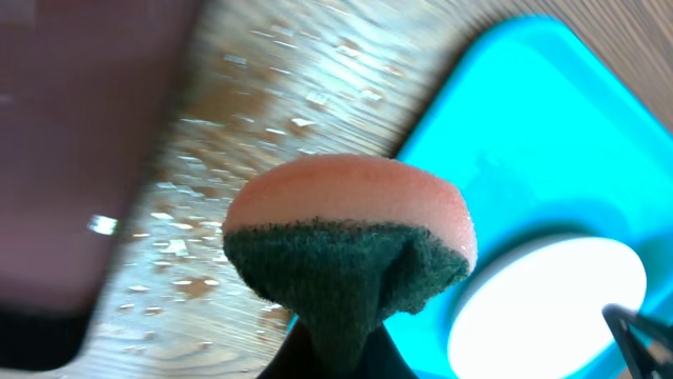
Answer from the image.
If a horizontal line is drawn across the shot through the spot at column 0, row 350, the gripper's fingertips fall above it.
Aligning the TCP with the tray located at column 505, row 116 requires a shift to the right.
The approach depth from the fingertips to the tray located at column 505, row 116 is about 162 mm.
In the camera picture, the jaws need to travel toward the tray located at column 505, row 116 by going up.
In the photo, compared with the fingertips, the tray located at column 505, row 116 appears higher.
